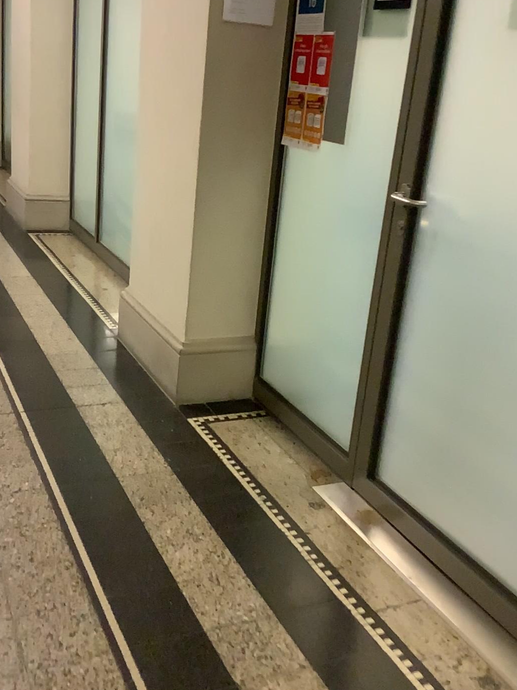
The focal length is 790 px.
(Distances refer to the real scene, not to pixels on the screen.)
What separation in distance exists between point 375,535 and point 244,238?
4.41 ft

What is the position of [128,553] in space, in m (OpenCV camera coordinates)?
(-0.37, 0.60, 2.29)

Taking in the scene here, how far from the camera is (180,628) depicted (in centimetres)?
203

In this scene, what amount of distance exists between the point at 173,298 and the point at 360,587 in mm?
1551

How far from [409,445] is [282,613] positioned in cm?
71

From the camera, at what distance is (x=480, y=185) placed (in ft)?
7.12

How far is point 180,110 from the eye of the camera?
3.24 metres

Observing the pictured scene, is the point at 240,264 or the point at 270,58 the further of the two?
the point at 240,264

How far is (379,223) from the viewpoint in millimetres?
2528

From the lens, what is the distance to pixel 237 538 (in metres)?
2.44

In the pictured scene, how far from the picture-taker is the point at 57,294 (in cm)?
465

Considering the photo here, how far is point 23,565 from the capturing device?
220 centimetres

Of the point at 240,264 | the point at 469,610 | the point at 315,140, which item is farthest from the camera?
the point at 240,264

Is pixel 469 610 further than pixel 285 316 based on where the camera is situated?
No

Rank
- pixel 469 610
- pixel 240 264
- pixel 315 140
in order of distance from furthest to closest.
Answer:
1. pixel 240 264
2. pixel 315 140
3. pixel 469 610

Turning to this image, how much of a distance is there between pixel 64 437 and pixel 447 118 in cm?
173

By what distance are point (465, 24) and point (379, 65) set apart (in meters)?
0.40

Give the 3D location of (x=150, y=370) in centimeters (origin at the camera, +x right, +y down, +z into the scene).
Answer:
(-48, 11, 354)

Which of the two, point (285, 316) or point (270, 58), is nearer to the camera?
point (270, 58)

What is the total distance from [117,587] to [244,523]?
503mm

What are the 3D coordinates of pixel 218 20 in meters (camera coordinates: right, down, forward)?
(-0.15, -1.22, 2.94)

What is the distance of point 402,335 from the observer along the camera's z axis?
2568mm

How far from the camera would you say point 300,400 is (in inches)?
124
